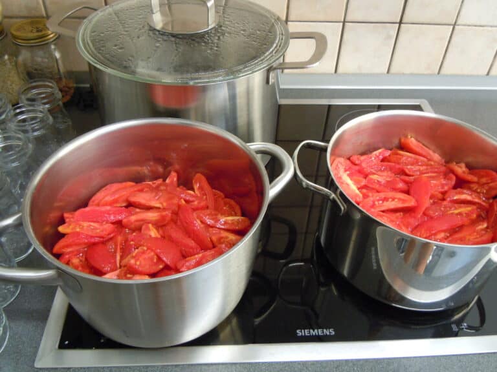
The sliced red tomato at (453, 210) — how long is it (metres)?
0.070m
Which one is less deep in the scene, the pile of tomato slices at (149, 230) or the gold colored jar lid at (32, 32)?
the pile of tomato slices
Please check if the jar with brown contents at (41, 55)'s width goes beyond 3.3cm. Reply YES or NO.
YES
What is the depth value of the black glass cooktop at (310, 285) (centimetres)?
81.7cm
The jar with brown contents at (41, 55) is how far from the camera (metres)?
0.969m
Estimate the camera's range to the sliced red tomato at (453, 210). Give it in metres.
0.813m
